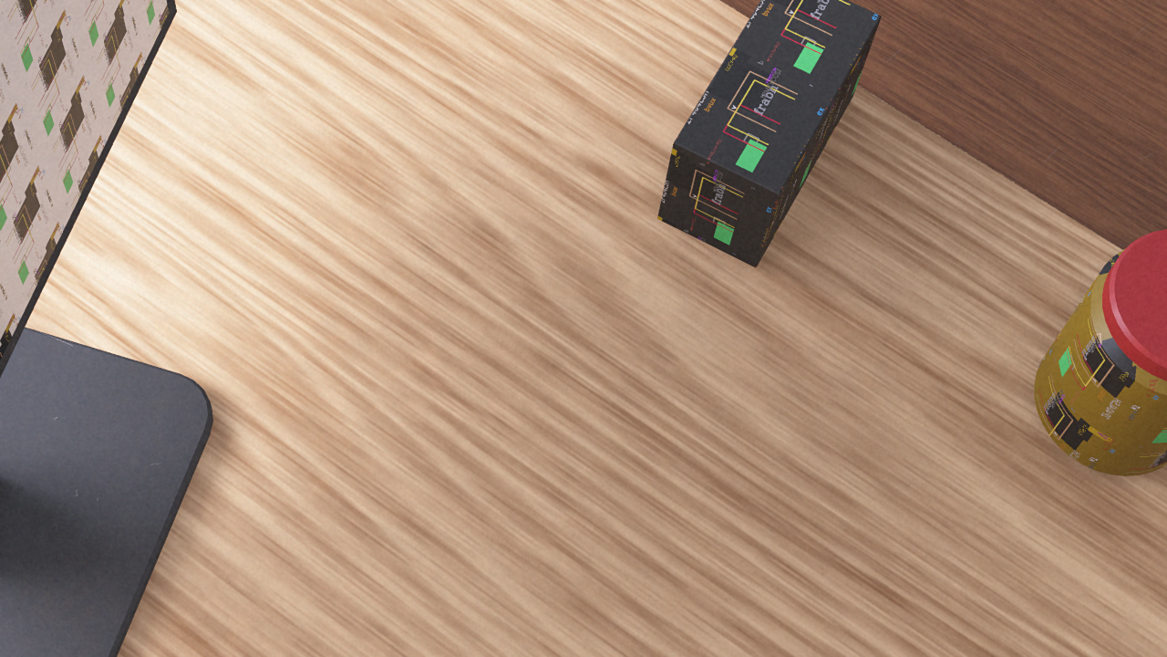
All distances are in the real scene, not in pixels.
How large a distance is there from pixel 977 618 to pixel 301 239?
0.415 m

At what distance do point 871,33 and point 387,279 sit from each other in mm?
296

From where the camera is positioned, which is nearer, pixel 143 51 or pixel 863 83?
pixel 143 51

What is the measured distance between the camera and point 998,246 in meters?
1.083

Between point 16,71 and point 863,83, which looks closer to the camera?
point 16,71

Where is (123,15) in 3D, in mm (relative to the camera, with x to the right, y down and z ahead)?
(-222, -151, 925)

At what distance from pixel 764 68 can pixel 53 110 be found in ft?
1.228

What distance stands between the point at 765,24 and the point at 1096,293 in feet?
0.763

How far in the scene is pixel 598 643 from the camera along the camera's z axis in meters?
0.963

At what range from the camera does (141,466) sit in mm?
977

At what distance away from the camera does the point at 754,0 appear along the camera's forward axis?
2024 mm

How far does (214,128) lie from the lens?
3.547ft

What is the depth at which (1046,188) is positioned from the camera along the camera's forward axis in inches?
76.60

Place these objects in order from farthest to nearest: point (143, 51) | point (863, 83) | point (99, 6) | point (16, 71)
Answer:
1. point (863, 83)
2. point (143, 51)
3. point (99, 6)
4. point (16, 71)

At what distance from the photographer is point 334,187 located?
106.9 cm

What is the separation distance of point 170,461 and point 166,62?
0.826 ft

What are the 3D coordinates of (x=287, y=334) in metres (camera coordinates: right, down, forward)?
(-0.159, 0.003, 1.027)

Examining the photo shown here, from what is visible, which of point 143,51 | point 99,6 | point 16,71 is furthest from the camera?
point 143,51

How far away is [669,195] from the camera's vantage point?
3.436 feet

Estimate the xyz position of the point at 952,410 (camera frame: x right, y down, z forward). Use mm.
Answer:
(199, 44, 1035)

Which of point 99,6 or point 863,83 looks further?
point 863,83

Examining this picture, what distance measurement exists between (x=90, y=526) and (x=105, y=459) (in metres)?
0.036

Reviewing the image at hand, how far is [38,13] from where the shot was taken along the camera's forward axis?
822 mm
